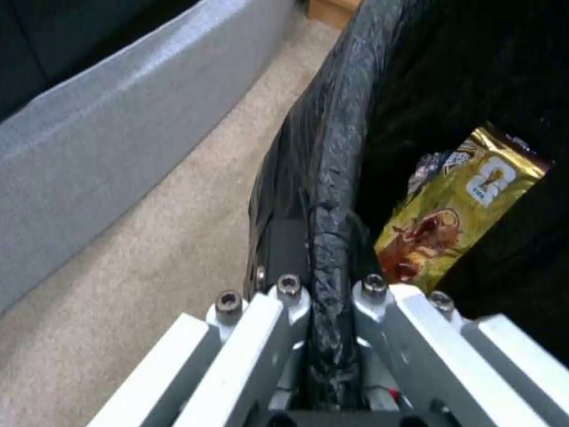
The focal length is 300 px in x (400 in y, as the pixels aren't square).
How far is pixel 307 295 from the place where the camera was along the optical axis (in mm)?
98

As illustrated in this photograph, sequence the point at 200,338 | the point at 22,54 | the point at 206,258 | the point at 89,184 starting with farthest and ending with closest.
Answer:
1. the point at 206,258
2. the point at 89,184
3. the point at 22,54
4. the point at 200,338

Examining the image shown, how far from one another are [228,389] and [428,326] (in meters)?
0.051

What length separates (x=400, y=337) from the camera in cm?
8.3

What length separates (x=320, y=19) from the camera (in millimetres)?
868

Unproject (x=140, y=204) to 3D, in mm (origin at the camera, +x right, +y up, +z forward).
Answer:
(-248, 11, 522)

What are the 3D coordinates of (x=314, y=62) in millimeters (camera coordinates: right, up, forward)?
(79, 292, 777)

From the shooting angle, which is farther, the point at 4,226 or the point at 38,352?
the point at 38,352

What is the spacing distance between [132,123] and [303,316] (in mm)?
427

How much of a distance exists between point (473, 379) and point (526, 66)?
20.1 centimetres

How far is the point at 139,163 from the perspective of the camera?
0.482 metres

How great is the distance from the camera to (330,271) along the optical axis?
0.323 feet

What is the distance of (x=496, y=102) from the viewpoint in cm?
21.5

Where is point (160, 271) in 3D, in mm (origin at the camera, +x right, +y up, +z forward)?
(-193, -68, 471)

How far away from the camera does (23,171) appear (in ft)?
1.119

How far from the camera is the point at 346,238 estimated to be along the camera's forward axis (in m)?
0.101

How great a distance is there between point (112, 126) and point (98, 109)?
0.096ft

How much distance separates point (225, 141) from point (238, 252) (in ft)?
0.650

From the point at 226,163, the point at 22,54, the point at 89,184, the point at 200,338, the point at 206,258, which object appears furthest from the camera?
the point at 226,163

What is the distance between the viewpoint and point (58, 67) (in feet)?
1.163

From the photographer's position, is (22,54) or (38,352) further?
(38,352)

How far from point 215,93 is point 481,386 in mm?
569
